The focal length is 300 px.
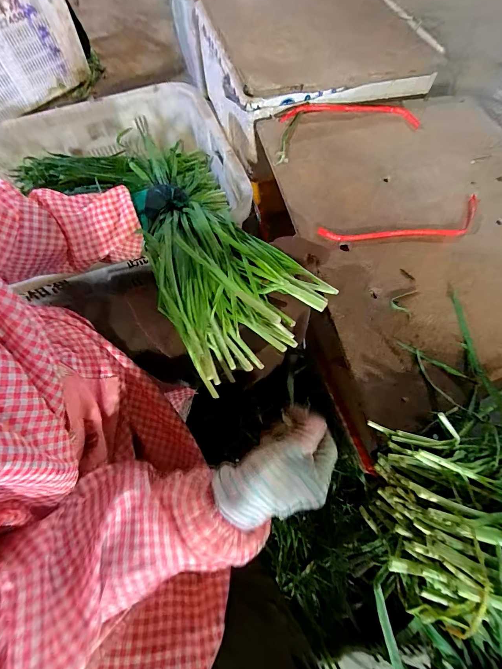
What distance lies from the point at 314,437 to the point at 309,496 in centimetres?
5.1

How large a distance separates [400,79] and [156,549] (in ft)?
3.029

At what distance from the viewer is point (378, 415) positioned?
409 millimetres

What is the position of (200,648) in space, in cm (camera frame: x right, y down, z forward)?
(-4.7, 28.1, 28.3)

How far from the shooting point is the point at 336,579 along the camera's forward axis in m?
0.571

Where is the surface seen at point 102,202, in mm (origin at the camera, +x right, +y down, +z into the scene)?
(-199, -178, 383)

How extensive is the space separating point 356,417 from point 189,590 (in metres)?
0.366

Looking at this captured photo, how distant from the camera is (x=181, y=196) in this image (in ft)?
1.462

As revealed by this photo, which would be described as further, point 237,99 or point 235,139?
point 235,139

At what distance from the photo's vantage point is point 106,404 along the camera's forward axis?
35.7 cm

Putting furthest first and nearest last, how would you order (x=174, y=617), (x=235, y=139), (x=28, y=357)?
(x=235, y=139)
(x=174, y=617)
(x=28, y=357)

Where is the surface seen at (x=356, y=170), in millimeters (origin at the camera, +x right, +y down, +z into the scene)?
(208, -328, 587)

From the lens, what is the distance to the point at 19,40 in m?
1.003

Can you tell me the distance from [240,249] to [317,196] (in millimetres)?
283

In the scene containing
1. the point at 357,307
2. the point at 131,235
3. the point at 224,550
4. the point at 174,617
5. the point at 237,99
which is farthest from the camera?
the point at 237,99

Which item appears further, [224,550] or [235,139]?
[235,139]

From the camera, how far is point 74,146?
718 mm

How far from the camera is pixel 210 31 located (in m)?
0.711

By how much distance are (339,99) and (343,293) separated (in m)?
0.528

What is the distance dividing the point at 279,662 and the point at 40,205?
1.798 feet

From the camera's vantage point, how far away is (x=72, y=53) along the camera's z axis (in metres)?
1.123

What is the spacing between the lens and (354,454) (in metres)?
0.648

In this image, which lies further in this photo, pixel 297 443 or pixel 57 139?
pixel 57 139
